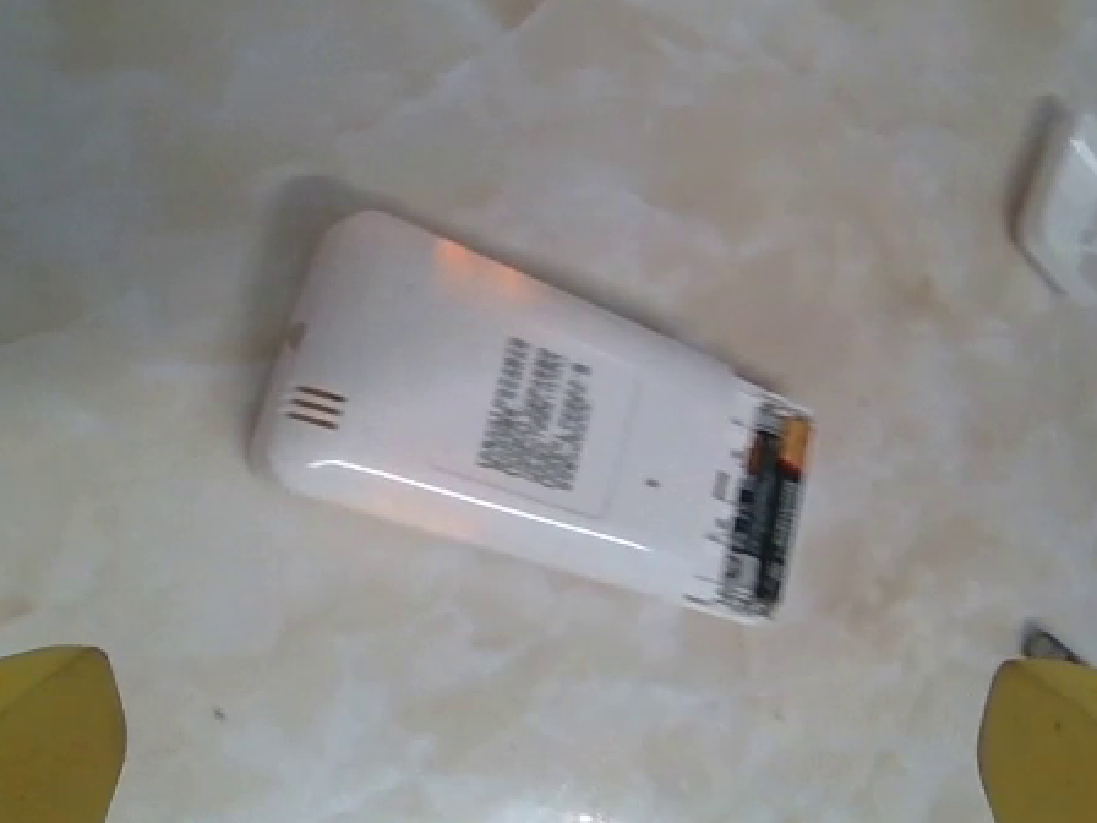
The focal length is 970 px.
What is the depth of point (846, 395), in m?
0.254
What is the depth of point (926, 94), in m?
0.283
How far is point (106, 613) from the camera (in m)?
0.160
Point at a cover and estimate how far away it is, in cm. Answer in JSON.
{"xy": [1071, 202], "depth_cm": 31.6}
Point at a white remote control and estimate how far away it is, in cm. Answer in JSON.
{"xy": [488, 405], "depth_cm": 18.0}
